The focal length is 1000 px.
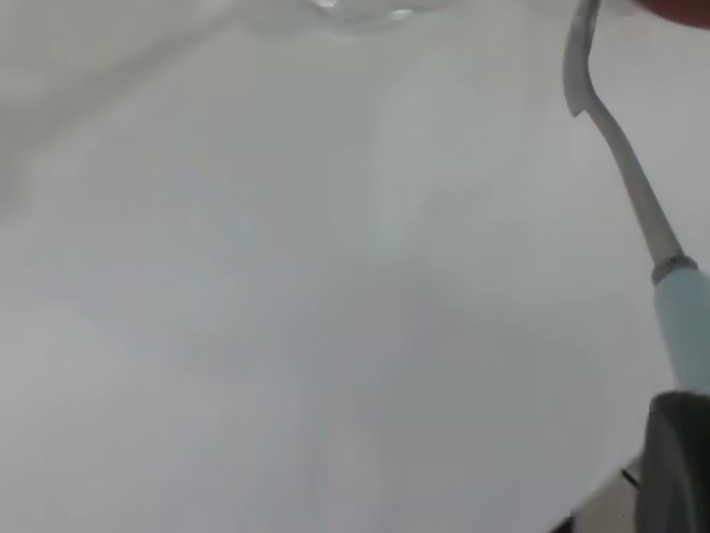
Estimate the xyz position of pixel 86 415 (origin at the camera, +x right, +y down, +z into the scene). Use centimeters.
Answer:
(-6.3, 3.5, 24.0)

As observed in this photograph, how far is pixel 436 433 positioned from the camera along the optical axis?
358mm

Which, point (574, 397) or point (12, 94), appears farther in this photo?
point (574, 397)

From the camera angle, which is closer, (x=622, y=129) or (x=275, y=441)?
(x=275, y=441)

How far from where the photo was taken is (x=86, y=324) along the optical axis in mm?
233

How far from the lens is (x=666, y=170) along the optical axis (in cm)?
43.5

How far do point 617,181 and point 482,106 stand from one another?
10.7 cm

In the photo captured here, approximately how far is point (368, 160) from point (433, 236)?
45 millimetres

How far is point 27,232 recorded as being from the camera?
0.214 metres

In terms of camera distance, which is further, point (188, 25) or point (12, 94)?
point (188, 25)

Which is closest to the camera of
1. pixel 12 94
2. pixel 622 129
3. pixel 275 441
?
pixel 12 94

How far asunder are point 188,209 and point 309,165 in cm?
4.1

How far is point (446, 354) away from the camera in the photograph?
348 millimetres

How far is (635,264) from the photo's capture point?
439 millimetres

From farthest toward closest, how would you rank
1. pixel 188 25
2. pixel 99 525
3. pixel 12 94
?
pixel 99 525
pixel 188 25
pixel 12 94

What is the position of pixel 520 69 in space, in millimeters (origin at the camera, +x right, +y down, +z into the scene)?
(54, -65, 330)

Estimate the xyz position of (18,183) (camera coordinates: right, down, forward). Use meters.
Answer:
(-0.069, -0.017, 0.210)

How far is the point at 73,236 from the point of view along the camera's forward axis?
22.3cm

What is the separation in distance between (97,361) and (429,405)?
0.143m

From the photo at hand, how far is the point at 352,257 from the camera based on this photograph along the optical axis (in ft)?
0.971

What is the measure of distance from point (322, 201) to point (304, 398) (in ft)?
0.198

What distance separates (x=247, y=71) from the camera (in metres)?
0.245
